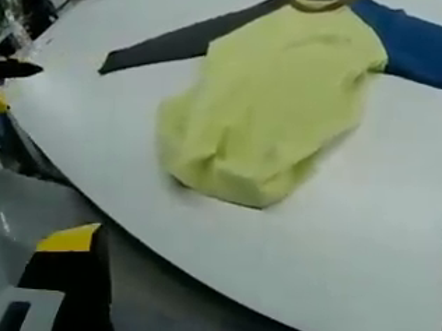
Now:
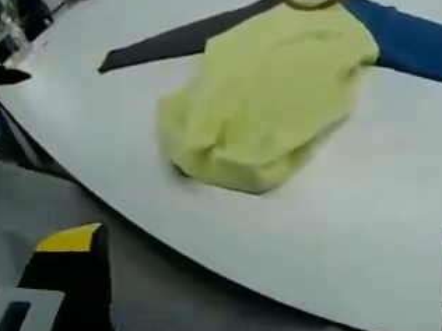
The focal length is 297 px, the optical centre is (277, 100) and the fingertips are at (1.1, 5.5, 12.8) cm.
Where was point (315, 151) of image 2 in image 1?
[319, 164]
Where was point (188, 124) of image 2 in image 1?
[186, 134]
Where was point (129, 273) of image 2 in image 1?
[129, 289]
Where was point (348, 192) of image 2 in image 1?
[354, 207]
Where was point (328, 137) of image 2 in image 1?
[333, 149]
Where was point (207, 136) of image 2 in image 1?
[208, 145]
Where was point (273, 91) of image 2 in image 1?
[277, 99]
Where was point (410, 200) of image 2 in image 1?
[417, 215]
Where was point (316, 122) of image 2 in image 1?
[322, 133]
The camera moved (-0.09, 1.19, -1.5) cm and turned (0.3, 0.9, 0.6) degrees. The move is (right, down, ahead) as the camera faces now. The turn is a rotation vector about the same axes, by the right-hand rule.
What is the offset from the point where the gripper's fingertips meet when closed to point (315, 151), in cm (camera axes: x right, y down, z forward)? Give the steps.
Same point in image 1: (319, 164)
Lens distortion: too large to triangulate
Estimated depth ≈ 31.3 cm
Right of the camera = (x - centre x) * depth / focal length = (315 - 277) * 31.3 / 297 = 4.0 cm
Down from the camera = (y - centre y) * depth / focal length = (151 - 100) * 31.3 / 297 = 5.4 cm
From the fingertips = (right, down, depth) - fingertips = (4.0, 5.4, 31.3) - (1.1, 5.5, 12.8) = (2.9, -0.1, 18.5) cm
Between the fingers? no
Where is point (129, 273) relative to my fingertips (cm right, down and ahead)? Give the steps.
Same point in image 1: (129, 289)
Lens distortion: too large to triangulate
Estimated depth ≈ 26.3 cm
Right of the camera ≈ -16.7 cm
Down from the camera ≈ 19.5 cm
From the fingertips = (right, down, depth) - fingertips = (-16.7, 19.5, 26.3) - (1.1, 5.5, 12.8) = (-17.8, 14.0, 13.5) cm
Between the fingers? no
